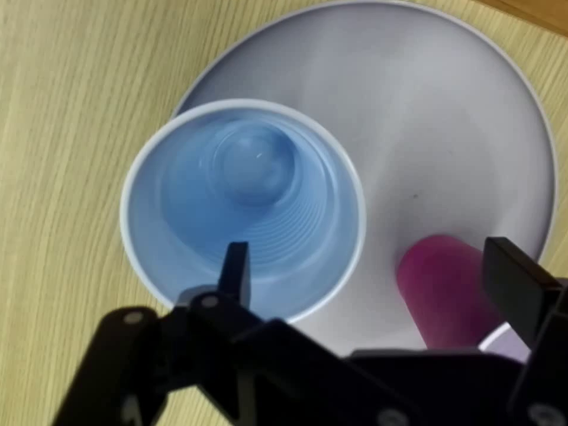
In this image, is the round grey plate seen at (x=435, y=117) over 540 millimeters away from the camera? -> no
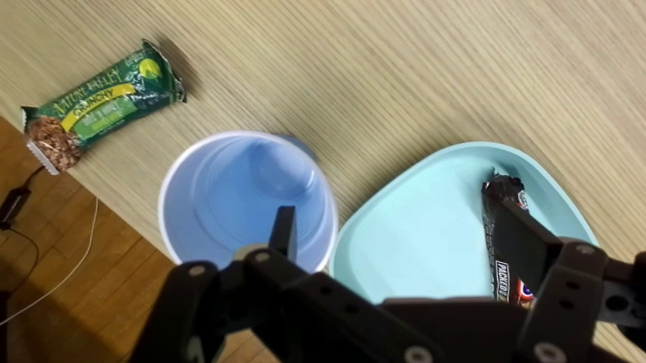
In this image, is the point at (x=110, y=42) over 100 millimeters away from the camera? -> yes
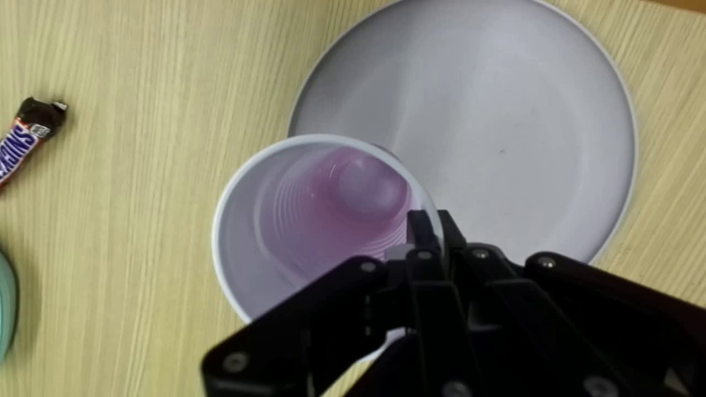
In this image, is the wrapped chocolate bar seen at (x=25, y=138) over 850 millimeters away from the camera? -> no
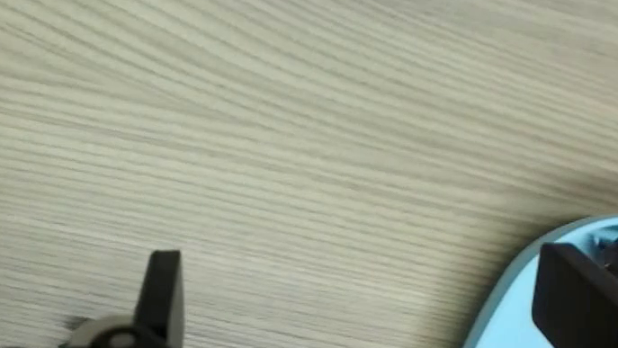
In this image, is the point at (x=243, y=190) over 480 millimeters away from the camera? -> no
